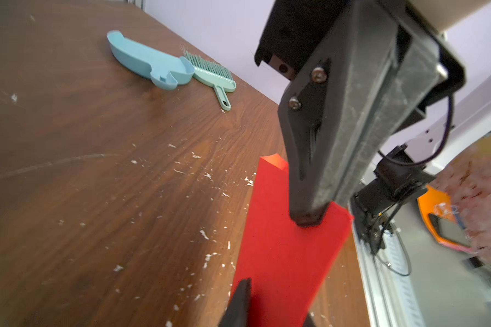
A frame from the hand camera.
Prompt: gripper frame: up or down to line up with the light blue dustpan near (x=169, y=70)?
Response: It's up in the gripper's frame.

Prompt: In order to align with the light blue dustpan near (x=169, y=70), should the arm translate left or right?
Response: I'm going with left.

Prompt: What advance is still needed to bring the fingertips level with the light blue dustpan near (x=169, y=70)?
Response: 31.9 cm from the fingertips.

